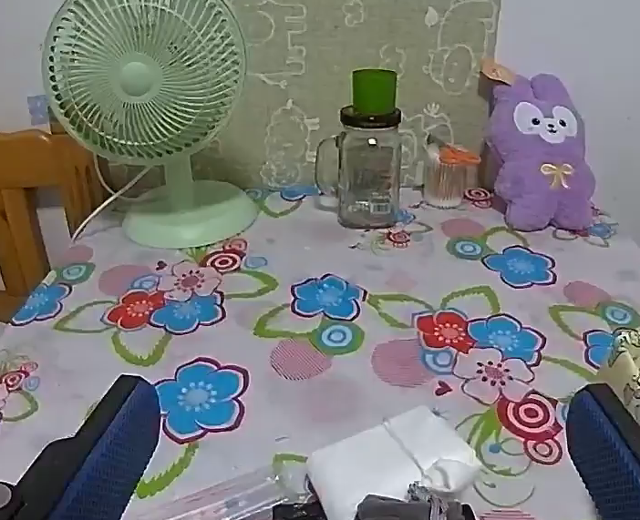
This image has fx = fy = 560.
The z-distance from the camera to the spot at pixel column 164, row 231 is 0.654 metres.
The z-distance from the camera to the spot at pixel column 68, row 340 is 0.488 metres.
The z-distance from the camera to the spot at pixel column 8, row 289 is 0.866 metres.
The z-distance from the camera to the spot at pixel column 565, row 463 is 0.354 metres.
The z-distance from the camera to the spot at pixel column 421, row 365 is 0.459 metres.
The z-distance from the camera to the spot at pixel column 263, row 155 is 0.789 metres.
